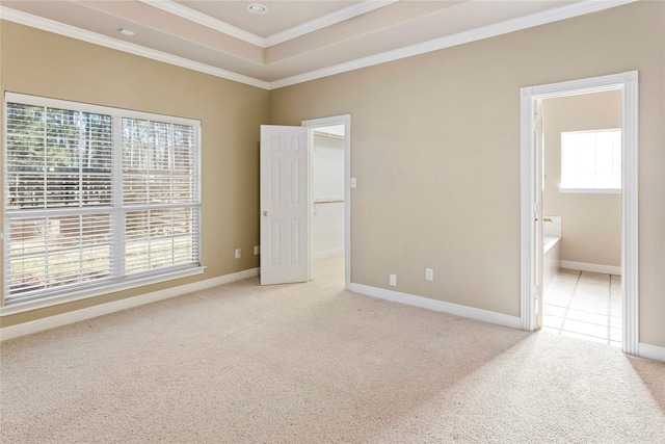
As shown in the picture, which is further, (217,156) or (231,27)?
(217,156)

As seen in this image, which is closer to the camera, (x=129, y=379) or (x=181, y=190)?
(x=129, y=379)

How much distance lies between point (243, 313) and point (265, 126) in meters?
2.29

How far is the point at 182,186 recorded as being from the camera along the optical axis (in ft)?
14.0

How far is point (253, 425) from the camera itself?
75.9 inches

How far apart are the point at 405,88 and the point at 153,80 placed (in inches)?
104

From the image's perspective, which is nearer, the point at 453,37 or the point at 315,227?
the point at 453,37

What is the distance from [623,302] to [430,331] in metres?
1.44

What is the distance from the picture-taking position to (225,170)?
466 cm

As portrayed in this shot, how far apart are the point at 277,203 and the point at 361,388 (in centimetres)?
286

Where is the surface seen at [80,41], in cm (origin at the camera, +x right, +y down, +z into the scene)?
(-227, -163, 333)

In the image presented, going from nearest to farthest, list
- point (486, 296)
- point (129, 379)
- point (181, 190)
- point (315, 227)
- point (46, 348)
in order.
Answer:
1. point (129, 379)
2. point (46, 348)
3. point (486, 296)
4. point (181, 190)
5. point (315, 227)

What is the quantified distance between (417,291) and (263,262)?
76.3 inches

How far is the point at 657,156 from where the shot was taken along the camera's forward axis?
260 cm

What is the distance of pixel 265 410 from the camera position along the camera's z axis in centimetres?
207

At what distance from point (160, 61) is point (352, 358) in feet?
11.7

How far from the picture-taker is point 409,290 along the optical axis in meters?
3.94

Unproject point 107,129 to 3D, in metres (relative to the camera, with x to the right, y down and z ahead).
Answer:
(-2.18, -0.90, 3.59)

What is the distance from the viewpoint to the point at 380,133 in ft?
13.3

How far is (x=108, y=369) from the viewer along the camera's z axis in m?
2.52

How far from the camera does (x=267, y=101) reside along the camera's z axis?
516 cm

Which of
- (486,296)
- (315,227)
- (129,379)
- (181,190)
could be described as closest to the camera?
(129,379)

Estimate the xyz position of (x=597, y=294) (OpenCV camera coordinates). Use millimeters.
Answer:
(3074, 842, 4285)
